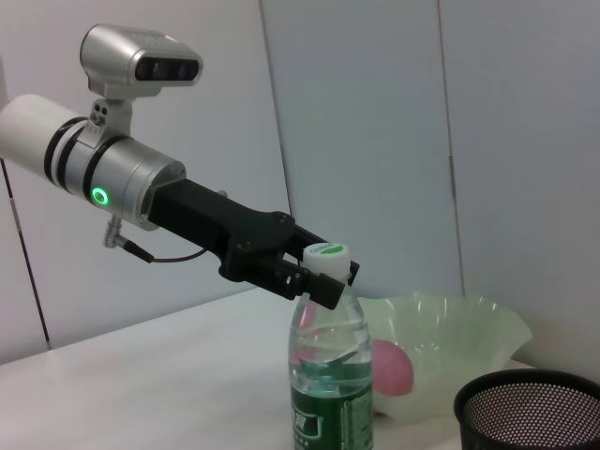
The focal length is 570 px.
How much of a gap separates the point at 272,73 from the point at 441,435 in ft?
1.987

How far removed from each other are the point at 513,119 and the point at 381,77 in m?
0.192

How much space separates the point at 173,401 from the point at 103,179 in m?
0.287

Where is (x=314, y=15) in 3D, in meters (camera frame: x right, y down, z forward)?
(0.011, -0.277, 0.749)

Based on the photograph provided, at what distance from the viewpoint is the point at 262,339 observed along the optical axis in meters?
0.716

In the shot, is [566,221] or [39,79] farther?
[39,79]

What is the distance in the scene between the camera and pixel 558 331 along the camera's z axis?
1.758 feet

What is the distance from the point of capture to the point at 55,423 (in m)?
0.578

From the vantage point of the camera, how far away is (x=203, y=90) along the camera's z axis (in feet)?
2.769

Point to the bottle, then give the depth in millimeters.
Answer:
(327, 380), 386 millimeters

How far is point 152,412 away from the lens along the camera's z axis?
0.573 m

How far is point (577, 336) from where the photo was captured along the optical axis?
1.698ft

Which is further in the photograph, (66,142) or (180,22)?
(180,22)

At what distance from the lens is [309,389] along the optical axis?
0.386 metres

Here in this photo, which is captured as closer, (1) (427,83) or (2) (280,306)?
(1) (427,83)

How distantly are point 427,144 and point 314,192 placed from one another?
0.271m

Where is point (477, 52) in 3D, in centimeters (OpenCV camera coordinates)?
(16.1, -16.3, 53.8)

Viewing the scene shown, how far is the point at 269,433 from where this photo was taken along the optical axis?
0.505m
